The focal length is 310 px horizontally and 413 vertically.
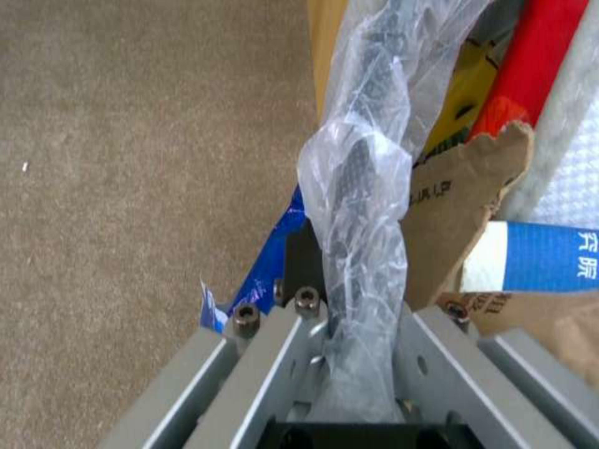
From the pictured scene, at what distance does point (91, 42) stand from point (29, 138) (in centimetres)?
16.7

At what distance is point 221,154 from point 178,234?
4.67 inches

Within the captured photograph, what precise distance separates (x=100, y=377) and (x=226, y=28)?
483 millimetres

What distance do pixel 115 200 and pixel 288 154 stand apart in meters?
0.270

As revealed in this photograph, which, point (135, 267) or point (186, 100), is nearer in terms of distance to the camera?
point (135, 267)

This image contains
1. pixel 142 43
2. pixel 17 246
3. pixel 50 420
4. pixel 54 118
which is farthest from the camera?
pixel 142 43

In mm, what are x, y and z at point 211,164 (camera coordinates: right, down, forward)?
(-138, -74, 485)

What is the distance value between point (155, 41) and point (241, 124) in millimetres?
208

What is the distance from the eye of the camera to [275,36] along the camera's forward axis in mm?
583

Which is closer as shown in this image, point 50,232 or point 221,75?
point 50,232

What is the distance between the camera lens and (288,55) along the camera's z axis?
1.877ft

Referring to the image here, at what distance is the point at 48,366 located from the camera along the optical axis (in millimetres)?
374

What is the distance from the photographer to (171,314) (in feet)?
1.345

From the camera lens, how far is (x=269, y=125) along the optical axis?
52.0 centimetres

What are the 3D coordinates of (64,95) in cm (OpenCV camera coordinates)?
(-38.6, -16.3, 49.6)

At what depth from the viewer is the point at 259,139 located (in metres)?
0.509

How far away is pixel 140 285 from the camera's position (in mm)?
417

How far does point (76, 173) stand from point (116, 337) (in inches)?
8.13

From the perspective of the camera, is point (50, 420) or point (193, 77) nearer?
point (50, 420)

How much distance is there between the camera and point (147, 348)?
1.292 ft

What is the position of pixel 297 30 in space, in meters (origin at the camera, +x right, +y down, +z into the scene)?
(-0.001, -0.289, 0.593)

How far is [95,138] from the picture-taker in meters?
0.478

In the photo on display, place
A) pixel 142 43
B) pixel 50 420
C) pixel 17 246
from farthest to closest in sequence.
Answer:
pixel 142 43 → pixel 17 246 → pixel 50 420
